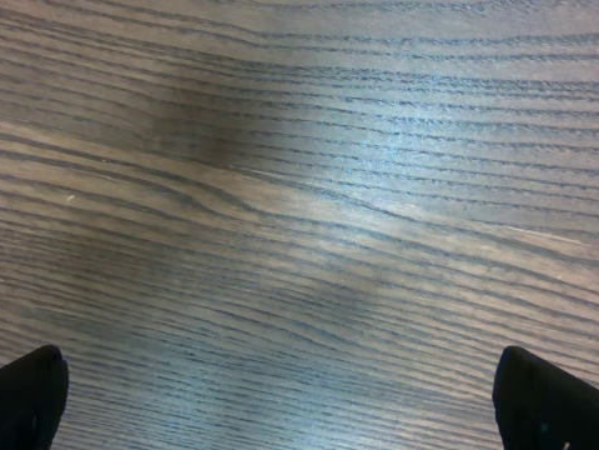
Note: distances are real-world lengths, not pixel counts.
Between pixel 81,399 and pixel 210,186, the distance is 0.107m.
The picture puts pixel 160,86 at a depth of 0.149m.
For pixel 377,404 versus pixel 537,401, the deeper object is pixel 377,404.
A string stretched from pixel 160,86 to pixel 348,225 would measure 0.089m.
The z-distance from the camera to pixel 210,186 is 0.156m.
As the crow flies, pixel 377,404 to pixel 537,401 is 0.099m.
